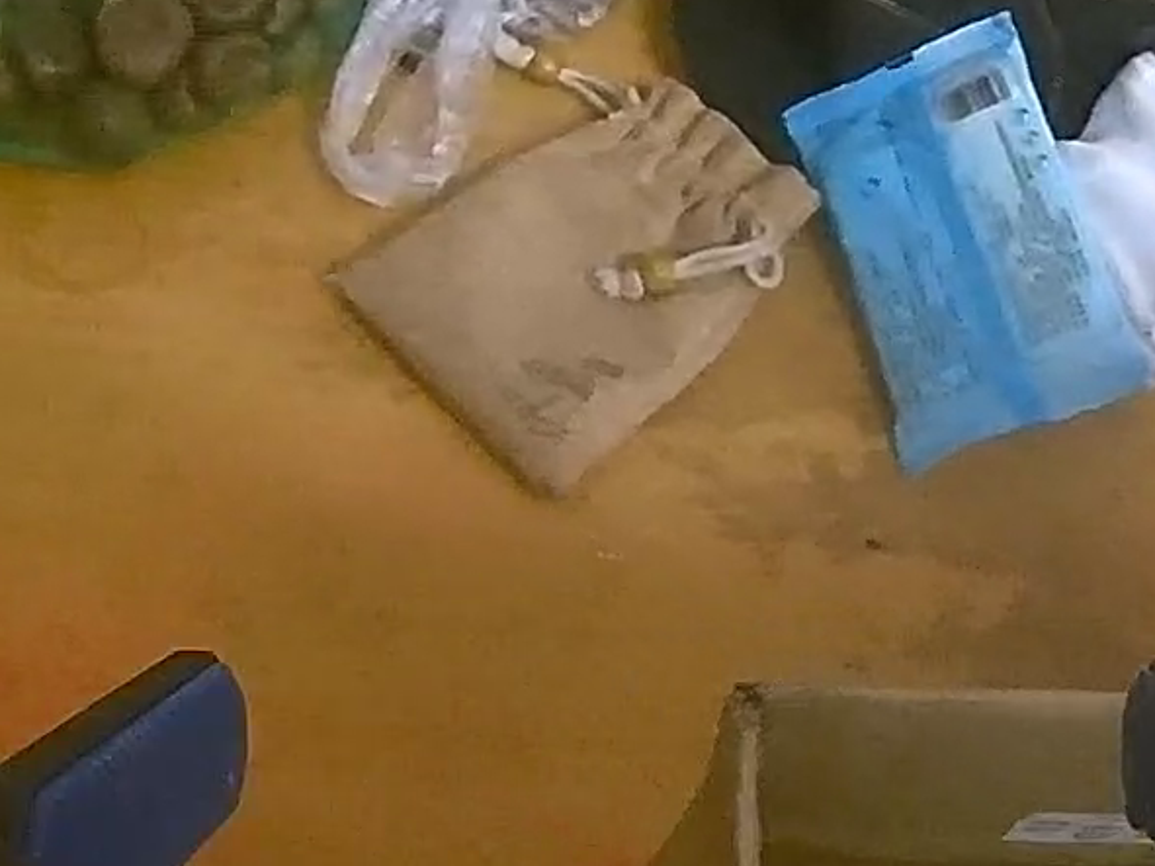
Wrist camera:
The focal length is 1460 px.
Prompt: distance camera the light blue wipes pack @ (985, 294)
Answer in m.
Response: 0.425 meters

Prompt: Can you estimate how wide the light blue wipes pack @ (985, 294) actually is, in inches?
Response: 2.9 inches

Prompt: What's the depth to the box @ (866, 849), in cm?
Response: 27.8 centimeters

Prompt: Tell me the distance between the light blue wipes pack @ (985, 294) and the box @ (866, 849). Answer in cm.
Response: 19.4 centimeters

